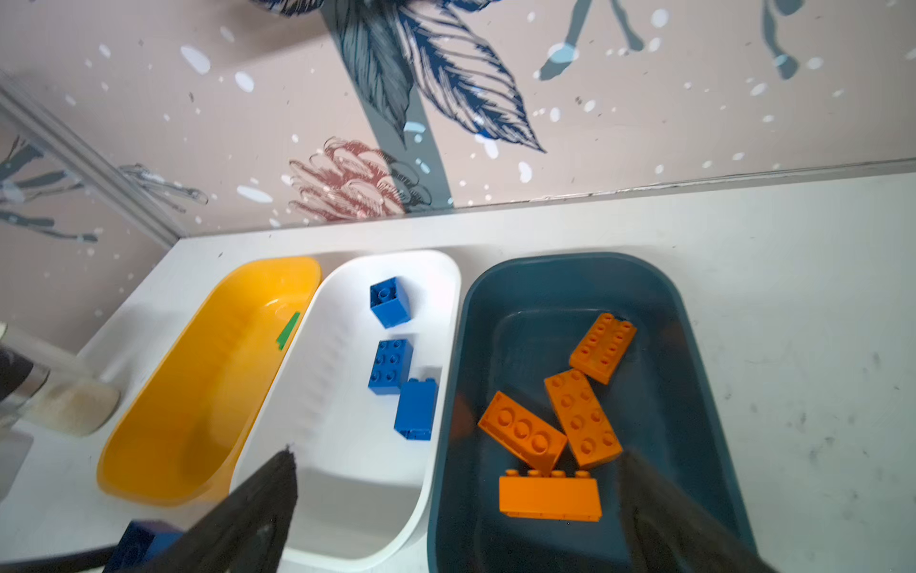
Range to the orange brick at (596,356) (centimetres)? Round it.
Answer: 26 centimetres.
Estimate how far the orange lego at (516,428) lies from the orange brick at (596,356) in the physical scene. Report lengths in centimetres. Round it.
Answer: 8 centimetres.
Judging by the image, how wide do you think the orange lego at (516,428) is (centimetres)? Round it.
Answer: 3 centimetres.
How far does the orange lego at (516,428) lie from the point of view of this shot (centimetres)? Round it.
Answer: 26 centimetres.
